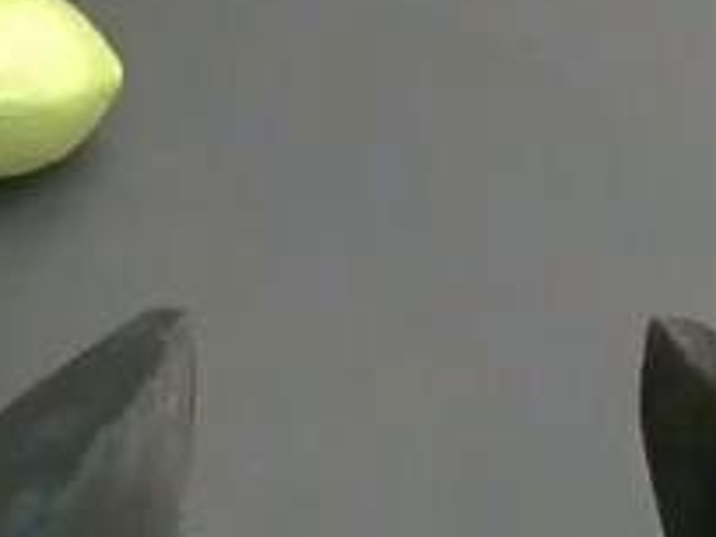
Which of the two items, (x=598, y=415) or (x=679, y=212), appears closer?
(x=598, y=415)

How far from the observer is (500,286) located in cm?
30.1

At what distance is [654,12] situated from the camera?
1.151ft

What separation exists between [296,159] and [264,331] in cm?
4.9

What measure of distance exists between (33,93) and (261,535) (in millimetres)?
111

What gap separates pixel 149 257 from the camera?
0.912 ft

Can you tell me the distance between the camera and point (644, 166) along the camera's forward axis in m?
0.327

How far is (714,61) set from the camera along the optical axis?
0.349 metres

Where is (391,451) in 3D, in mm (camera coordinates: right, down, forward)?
(8, 43, 276)

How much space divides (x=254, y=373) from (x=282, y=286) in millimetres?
24

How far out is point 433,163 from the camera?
0.309 metres

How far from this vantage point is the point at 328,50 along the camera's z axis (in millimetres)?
314

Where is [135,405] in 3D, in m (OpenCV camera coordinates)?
(-0.016, 0.010, 0.082)

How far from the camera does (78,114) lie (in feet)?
0.835

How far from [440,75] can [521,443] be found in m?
0.106

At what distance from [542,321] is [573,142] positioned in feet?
0.187

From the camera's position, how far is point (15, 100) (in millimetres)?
243

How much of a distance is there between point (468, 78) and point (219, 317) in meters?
0.104

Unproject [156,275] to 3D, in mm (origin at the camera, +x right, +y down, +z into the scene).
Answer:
(-49, 1, 276)
